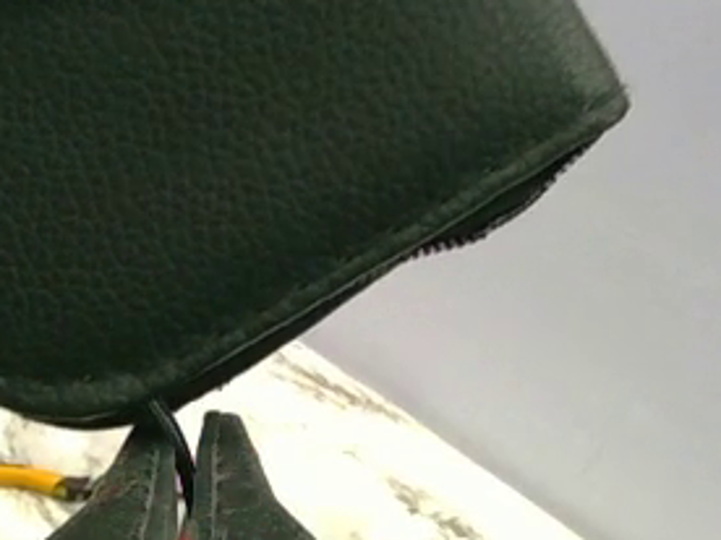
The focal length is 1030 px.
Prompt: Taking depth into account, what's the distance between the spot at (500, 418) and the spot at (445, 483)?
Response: My estimate is 7.2 cm.

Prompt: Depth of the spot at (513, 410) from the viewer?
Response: Looks like 84.3 cm.

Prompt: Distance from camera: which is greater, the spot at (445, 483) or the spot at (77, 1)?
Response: It's the spot at (445, 483).

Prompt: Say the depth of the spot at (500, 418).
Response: Around 85.0 cm.

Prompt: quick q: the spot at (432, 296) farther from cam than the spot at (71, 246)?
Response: Yes.

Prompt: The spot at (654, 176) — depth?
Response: 74.2 cm, roughly.

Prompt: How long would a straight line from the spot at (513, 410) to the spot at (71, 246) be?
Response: Around 74.5 cm.

